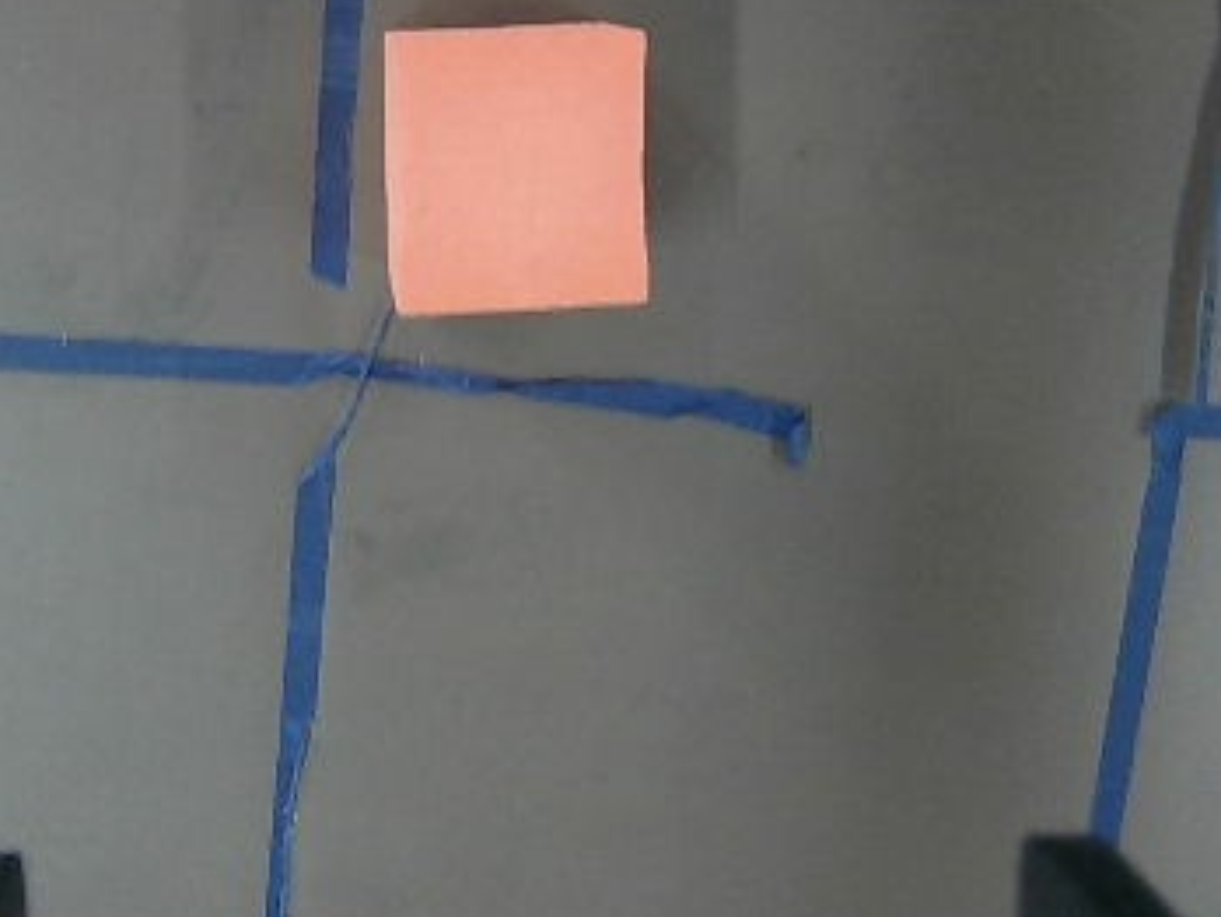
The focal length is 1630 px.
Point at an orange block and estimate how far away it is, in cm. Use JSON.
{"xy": [512, 124], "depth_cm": 37.5}
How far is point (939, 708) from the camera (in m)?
0.469
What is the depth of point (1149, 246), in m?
0.447
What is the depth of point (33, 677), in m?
0.455
